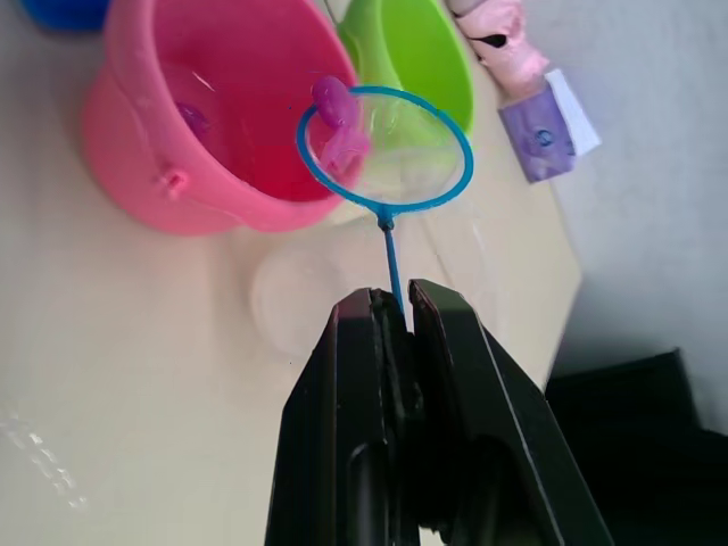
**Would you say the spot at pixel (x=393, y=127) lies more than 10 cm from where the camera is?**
Yep

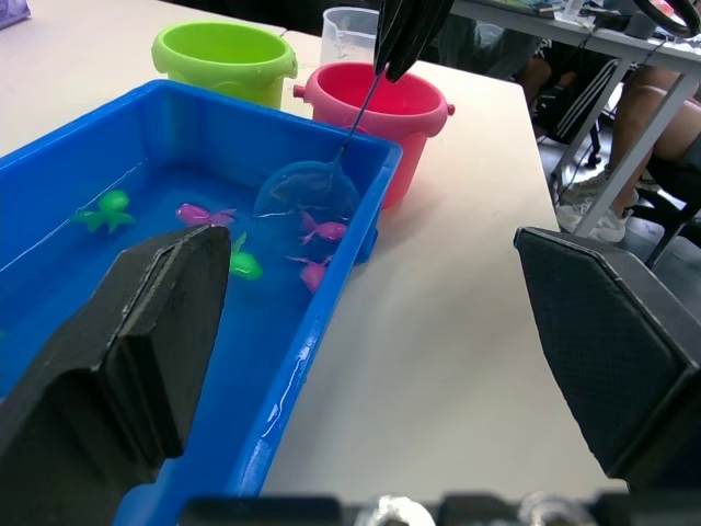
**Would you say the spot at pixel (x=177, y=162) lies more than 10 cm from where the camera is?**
Yep

